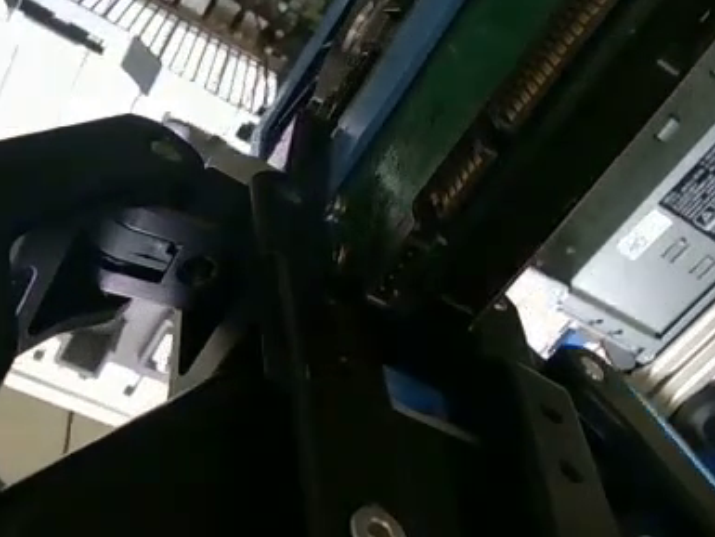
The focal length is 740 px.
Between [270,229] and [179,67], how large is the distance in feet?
0.73

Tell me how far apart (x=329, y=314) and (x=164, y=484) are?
3.1cm

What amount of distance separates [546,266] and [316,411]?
1.046ft

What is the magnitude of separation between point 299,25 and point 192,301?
14.21 inches

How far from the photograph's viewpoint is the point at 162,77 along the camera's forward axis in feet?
0.97

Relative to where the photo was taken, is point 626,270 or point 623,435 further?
point 626,270

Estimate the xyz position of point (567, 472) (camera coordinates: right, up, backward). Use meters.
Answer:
(0.025, -0.024, -0.090)

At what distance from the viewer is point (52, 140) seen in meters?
0.10

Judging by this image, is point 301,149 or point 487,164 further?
point 301,149

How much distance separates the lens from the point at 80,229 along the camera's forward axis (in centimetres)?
9.6

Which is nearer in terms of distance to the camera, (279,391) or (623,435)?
(279,391)

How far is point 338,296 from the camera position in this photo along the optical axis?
0.324ft

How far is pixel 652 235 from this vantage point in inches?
14.31

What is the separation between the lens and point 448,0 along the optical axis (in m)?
0.12

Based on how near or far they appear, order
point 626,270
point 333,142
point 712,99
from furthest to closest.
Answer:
point 626,270 → point 712,99 → point 333,142

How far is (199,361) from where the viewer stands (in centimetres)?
10.5

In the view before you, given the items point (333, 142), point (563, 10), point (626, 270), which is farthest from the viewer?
point (626, 270)

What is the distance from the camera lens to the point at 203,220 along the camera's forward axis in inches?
4.17

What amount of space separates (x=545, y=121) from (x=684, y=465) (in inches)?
2.07

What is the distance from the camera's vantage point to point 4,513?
61mm

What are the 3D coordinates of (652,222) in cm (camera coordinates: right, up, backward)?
(14.3, 2.3, -36.0)

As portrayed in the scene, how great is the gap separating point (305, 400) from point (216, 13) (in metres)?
0.38

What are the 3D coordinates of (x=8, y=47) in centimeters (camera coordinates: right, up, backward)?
(-22.4, 14.2, -45.5)
